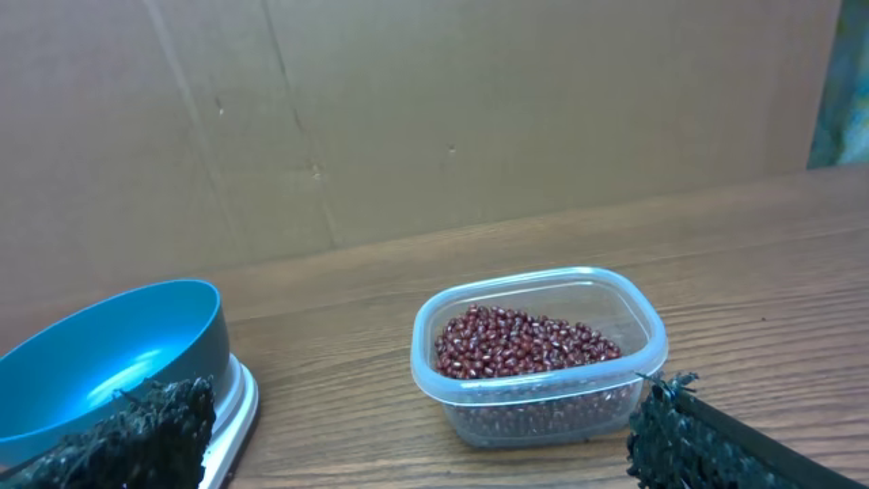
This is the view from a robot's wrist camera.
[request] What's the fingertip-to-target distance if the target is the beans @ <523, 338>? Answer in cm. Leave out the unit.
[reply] 22
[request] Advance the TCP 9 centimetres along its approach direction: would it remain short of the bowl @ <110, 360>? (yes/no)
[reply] yes
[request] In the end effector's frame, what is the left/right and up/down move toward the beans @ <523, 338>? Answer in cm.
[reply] right 6, then down 12
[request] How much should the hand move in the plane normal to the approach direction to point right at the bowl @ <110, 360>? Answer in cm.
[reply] left 28, then down 18
